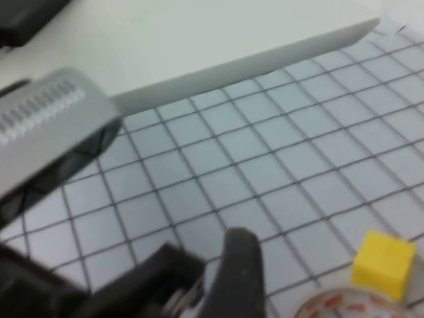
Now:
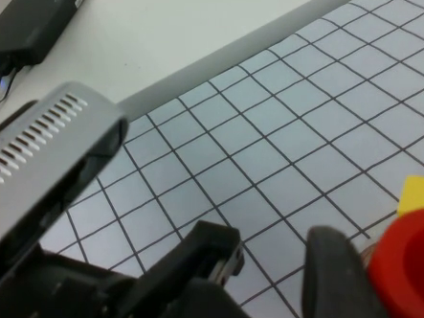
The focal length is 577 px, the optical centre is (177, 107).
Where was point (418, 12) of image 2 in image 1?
[404, 73]
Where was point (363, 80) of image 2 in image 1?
[340, 128]
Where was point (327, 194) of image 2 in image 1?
[286, 234]
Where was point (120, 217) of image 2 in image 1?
[73, 218]
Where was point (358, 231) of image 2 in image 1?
[308, 277]
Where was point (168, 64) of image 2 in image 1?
[151, 73]
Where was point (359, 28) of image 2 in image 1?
[345, 76]
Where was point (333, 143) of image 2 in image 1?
[301, 183]
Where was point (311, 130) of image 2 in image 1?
[281, 167]
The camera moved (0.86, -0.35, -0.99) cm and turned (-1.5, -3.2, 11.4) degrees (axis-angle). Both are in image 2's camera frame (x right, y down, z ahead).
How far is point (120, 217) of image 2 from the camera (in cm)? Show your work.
Match in image 1: (73, 218)
Lens distortion: small
Without the rotation = (73, 218) rotated by (1.5, 3.2, -11.4) degrees = (128, 217)
Disparity in x = 128 − 120 = 8 px, too small to triangulate
Estimated depth ≈ 53.9 cm
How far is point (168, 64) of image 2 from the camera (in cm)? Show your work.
Match in image 1: (151, 73)
Lens distortion: small
Without the rotation = (151, 73) rotated by (1.5, 3.2, -11.4) degrees = (175, 61)
Disparity in x = 175 − 168 = 7 px, too small to triangulate
Estimated depth ≈ 70.5 cm
